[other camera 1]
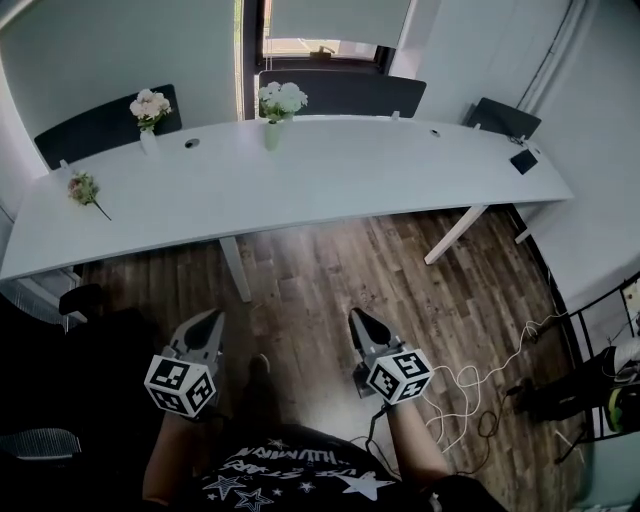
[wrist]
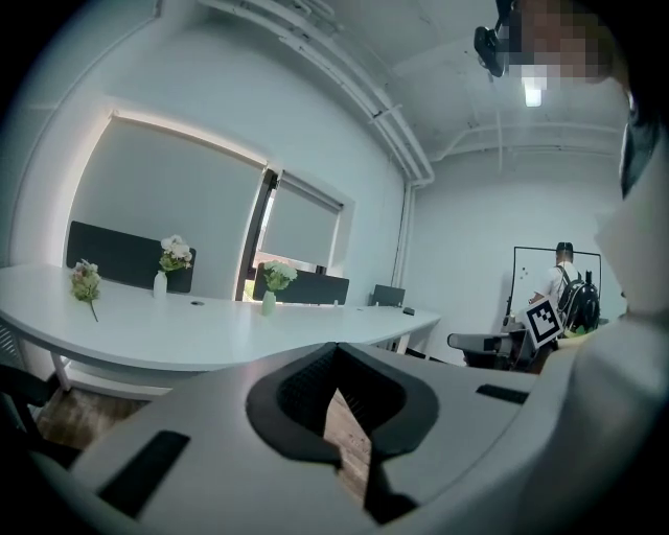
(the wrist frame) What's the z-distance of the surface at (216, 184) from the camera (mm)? 795 millimetres
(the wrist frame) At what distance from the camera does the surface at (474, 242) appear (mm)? 1659 millimetres
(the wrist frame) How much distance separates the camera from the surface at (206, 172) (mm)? 737 millimetres
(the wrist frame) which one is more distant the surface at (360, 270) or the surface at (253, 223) the surface at (360, 270)
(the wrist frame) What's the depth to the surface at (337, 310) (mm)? 1159 millimetres
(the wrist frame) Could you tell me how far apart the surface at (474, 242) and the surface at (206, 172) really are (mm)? 2801 millimetres
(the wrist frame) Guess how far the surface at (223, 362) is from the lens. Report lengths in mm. 301 millimetres
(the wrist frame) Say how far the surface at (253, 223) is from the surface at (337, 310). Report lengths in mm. 906 millimetres
